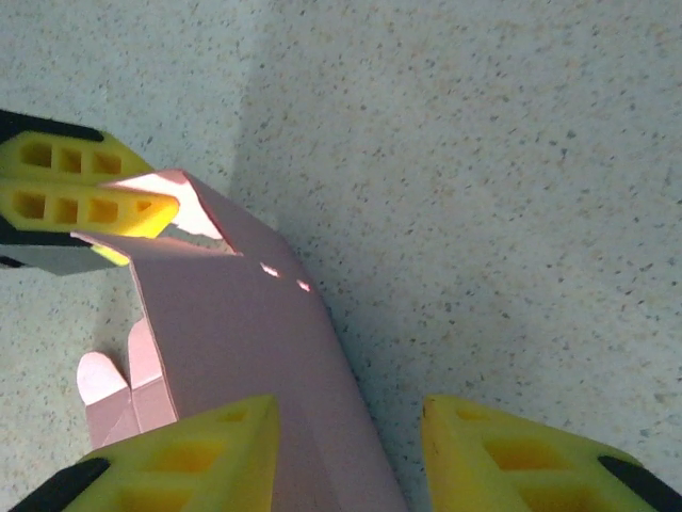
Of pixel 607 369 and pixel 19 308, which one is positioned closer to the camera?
pixel 607 369

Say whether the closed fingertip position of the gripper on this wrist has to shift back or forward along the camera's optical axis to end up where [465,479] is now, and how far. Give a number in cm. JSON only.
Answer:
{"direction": "back", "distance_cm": 3.0}

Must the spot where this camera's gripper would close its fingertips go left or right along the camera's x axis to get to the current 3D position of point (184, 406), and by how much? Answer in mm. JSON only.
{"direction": "left", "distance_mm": 39}

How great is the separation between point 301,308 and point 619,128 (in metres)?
0.176

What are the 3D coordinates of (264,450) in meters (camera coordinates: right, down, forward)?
(-0.015, 0.037, 0.080)

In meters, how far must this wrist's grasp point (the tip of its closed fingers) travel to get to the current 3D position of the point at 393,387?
0.135

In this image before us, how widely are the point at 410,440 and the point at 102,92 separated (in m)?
0.309

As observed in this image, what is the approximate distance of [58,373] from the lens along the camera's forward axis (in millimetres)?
286

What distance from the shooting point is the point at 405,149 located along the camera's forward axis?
0.230m

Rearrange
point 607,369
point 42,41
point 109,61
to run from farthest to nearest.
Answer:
point 42,41 > point 109,61 > point 607,369

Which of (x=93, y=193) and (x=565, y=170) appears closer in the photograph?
(x=93, y=193)

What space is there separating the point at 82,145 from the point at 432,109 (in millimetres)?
170

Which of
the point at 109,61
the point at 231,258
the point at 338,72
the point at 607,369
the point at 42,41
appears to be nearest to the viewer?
the point at 231,258

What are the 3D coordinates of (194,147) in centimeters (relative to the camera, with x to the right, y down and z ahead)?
(-9.6, -7.3, 27.0)

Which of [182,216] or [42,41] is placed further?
[42,41]

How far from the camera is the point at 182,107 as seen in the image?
0.276 meters

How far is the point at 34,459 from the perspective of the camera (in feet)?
0.936

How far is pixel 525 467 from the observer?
72 mm

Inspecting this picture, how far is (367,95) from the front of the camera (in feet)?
0.786

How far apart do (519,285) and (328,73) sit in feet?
0.532

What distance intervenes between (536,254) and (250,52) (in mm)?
210

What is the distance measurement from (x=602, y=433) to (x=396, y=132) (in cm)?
18.1

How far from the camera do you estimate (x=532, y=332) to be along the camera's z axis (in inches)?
8.05

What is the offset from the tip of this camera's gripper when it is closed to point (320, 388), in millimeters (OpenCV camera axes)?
(-10, 16, 70)

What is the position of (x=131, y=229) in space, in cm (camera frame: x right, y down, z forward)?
(-8.6, -1.2, 16.8)

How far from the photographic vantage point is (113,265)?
18.3 cm

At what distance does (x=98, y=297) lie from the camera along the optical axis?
28.2cm
